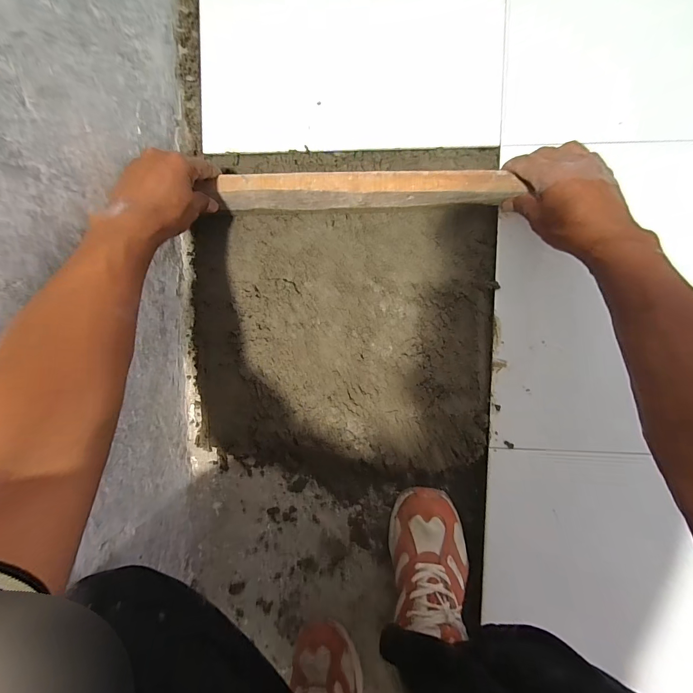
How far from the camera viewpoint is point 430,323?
18.32 inches

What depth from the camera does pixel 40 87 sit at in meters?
0.285

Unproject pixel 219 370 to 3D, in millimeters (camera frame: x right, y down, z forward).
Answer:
(-183, 34, 489)

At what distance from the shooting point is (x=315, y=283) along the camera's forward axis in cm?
47.6

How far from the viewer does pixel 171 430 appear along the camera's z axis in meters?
0.479

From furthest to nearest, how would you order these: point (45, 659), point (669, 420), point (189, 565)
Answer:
point (189, 565)
point (669, 420)
point (45, 659)

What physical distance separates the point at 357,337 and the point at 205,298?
22.5 cm

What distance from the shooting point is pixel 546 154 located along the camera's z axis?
36.9cm

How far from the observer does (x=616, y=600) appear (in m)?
0.458

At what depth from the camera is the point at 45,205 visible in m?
0.291

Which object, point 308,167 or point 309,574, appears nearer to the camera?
point 308,167

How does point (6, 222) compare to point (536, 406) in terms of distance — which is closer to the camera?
point (6, 222)

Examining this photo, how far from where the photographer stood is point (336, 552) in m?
0.537

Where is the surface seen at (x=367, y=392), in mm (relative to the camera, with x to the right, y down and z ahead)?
(30, 65, 482)

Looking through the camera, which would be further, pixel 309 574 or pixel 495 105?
pixel 309 574

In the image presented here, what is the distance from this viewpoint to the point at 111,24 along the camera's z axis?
1.187 feet

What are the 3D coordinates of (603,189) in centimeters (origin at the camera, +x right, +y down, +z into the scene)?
(24.7, -15.1, 32.7)

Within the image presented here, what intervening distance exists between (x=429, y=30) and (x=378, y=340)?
421mm

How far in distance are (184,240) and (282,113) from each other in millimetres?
223

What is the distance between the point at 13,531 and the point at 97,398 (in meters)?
0.087

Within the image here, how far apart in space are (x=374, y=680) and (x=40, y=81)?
0.860m

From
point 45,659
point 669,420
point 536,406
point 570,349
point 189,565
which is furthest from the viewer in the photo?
point 536,406

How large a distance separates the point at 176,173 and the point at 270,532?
514mm
